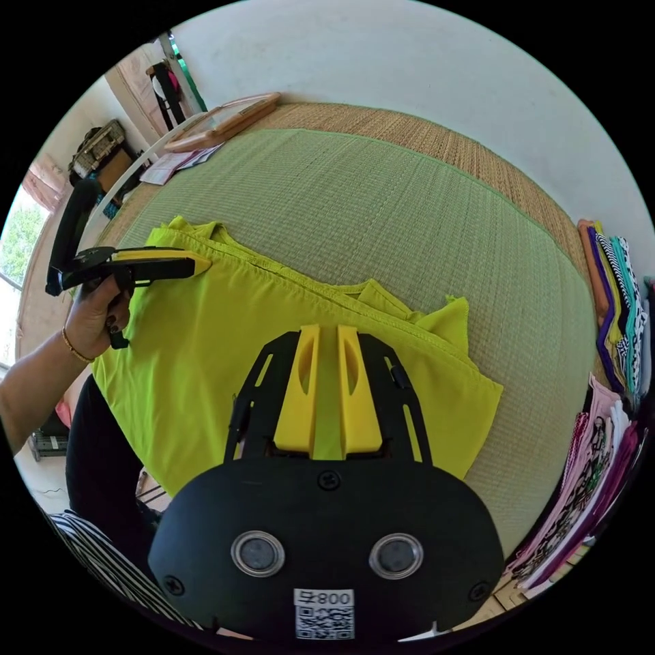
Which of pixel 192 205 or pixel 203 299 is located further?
pixel 192 205

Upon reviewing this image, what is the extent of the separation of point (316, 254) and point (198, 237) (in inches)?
7.79

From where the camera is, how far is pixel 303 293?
0.687ft

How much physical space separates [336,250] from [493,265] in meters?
0.234

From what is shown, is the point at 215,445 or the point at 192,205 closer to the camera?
the point at 215,445

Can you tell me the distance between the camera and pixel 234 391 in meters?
0.195

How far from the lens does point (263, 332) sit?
209 millimetres

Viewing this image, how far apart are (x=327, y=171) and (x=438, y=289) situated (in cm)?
27.1

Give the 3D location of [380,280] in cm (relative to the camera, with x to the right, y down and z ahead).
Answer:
(6.1, -6.4, 21.6)

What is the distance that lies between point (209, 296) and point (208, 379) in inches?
4.17

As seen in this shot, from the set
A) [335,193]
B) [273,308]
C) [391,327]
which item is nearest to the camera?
[391,327]

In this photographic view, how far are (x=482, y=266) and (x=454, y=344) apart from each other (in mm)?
151

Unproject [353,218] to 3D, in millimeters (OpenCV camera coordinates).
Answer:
(35, -162, 237)

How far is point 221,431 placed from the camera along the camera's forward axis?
0.187 meters

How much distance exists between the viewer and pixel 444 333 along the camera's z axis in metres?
0.165

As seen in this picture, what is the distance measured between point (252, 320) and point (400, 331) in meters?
0.163

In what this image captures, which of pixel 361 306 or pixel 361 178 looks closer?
pixel 361 306

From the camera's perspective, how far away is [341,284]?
8.58 inches

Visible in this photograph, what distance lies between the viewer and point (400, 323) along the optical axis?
178 mm

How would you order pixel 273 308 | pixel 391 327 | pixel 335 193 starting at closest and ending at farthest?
1. pixel 391 327
2. pixel 273 308
3. pixel 335 193

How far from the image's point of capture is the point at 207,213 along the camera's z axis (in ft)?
0.886

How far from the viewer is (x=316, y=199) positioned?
0.818ft

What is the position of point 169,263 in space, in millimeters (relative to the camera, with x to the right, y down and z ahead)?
(-204, -92, 184)
